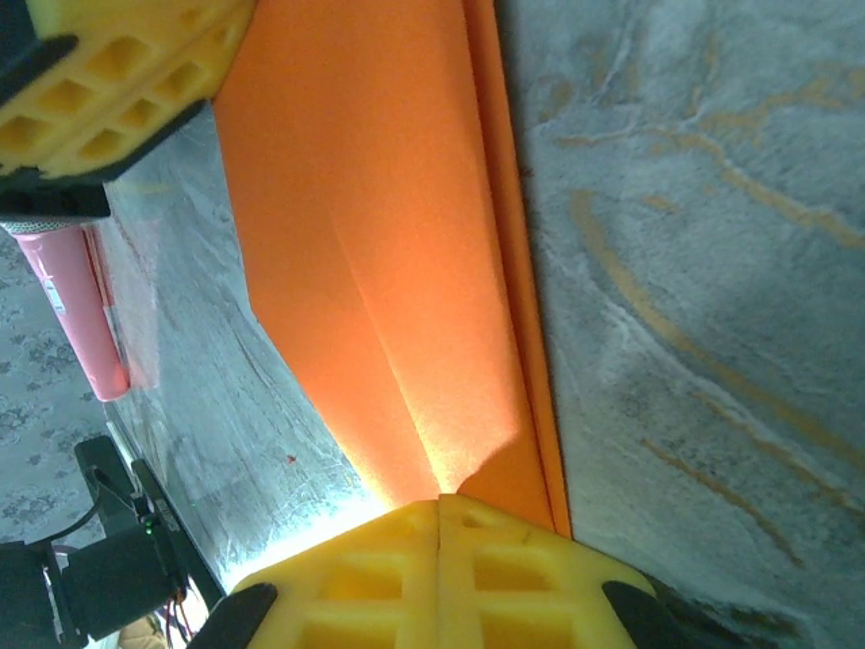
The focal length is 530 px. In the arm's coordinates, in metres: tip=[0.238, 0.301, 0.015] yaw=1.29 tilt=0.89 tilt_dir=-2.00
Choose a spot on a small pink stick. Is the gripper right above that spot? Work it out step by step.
Small pink stick: at (81, 304)
Going straight down, the gripper lands at: (456, 516)
Offset right in the image ~ -0.358 m
Offset up in the image ~ -0.032 m (measured parallel to the ground, though from here the point appears above the landing spot)
Image right, in the arm's axes = (cos(yaw), sin(yaw)) = (cos(1.29), sin(1.29)) = (0.277, 0.961)
Image up, in the arm's axes = (-sin(yaw), cos(yaw)) = (-0.961, 0.277)
Move = offset right * image right + offset up * image up = -0.358 * (0.277, 0.961) + (-0.032) * (-0.961, 0.277) = (-0.068, -0.353) m
New position = tip + move = (0.238, 0.301) + (-0.068, -0.353) = (0.170, -0.052) m
Distance to move = sqrt((-0.068)**2 + (-0.353)**2) = 0.359 m
Lined up (within 0.02 m)? 0.359 >= 0.02, so no
